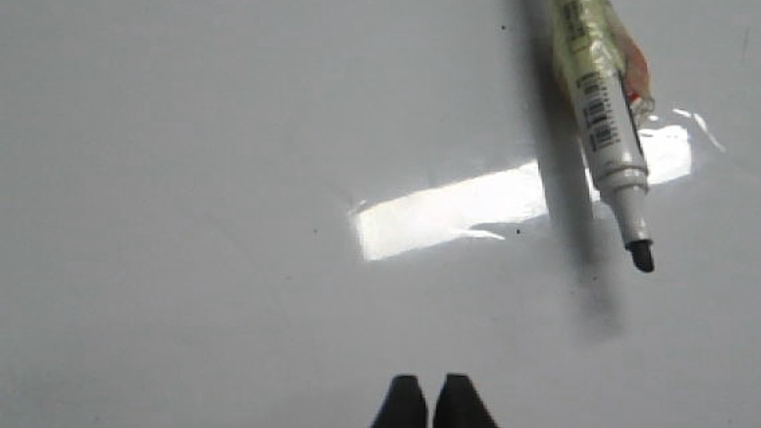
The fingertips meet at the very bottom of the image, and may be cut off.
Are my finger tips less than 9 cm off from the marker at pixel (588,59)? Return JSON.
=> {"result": false}
